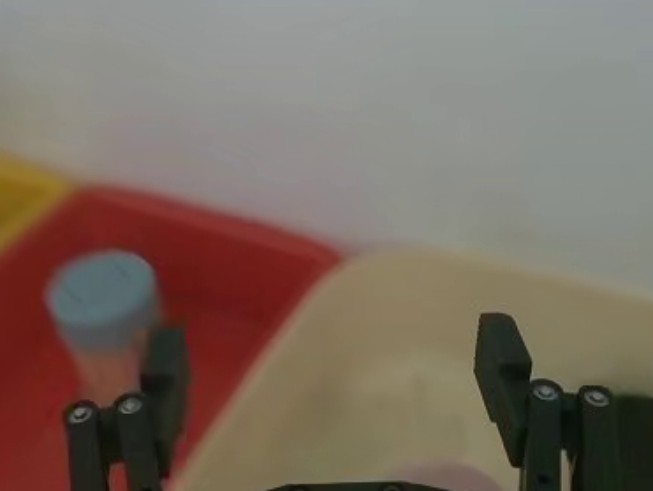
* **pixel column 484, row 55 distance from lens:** 27.3 cm.
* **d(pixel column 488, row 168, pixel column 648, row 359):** 10.5 cm.
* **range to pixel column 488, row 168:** 30.9 cm.
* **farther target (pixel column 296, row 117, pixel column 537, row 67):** Pixel column 296, row 117.
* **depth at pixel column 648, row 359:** 30.2 cm.
